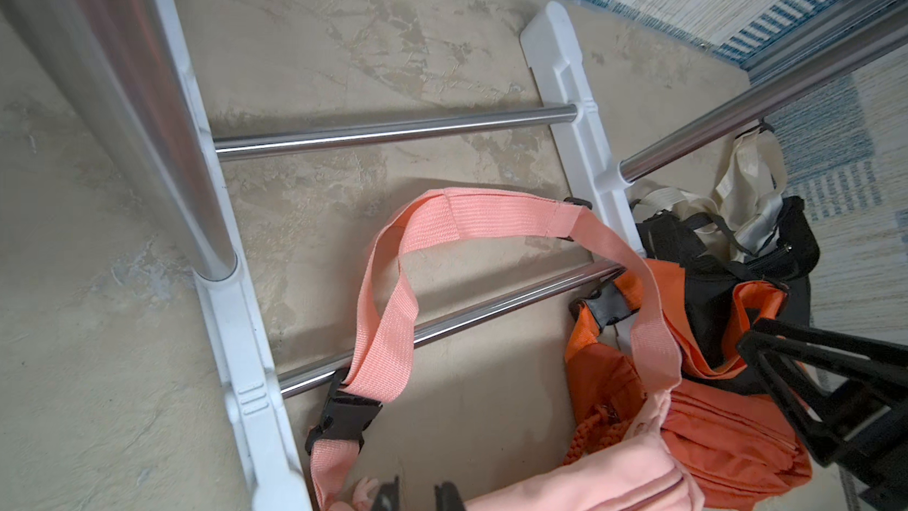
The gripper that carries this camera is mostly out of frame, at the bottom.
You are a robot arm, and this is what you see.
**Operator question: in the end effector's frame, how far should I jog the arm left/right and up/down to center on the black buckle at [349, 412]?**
Move 0.049 metres to the left and 0.088 metres down.

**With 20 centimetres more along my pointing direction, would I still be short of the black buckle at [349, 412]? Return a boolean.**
false

